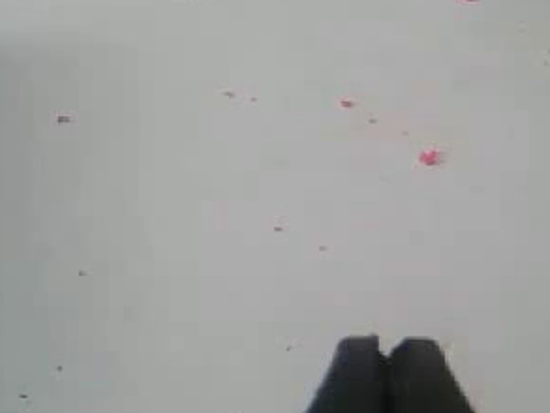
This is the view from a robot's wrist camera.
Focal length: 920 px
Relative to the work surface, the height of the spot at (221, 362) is 0 mm.
